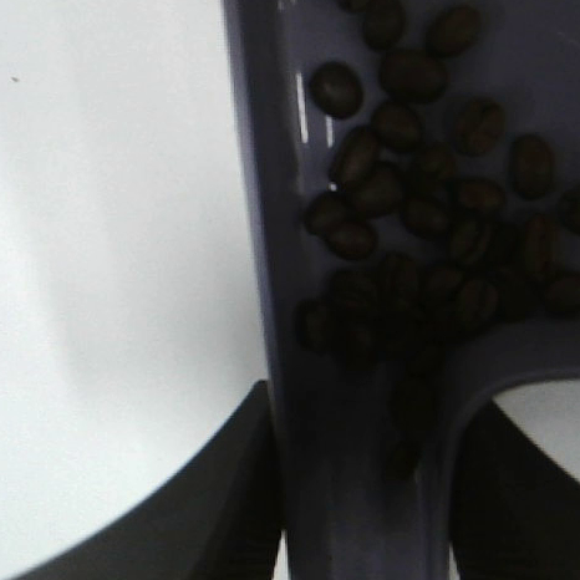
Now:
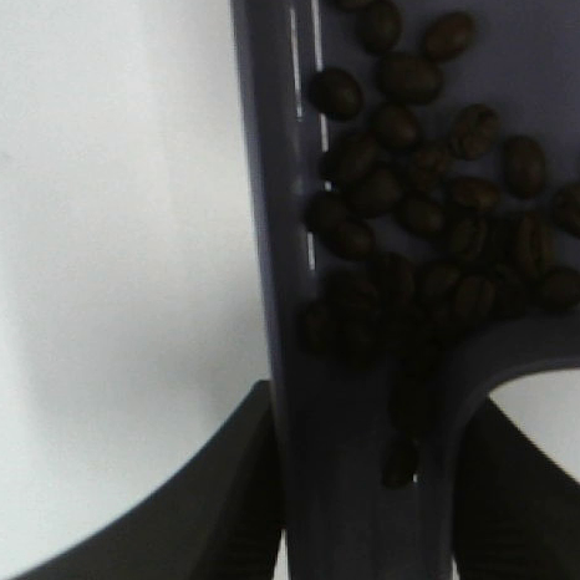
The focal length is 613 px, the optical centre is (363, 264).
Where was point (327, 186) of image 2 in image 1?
moved
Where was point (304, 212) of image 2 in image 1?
moved
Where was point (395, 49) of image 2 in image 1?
moved
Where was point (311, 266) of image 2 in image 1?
moved
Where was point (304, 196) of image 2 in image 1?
moved
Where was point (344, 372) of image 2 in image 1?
moved
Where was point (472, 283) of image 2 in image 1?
moved
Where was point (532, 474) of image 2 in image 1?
on the gripper
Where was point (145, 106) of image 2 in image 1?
out of view
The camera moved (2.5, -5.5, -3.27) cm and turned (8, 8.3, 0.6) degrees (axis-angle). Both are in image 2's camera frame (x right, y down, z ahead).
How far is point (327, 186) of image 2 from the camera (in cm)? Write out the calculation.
In image 1: it moved, so can't triangulate
Estimated depth ≈ 13.4 cm
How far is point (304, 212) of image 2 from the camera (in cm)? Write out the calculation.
In image 1: it moved, so can't triangulate
Estimated depth ≈ 13.4 cm
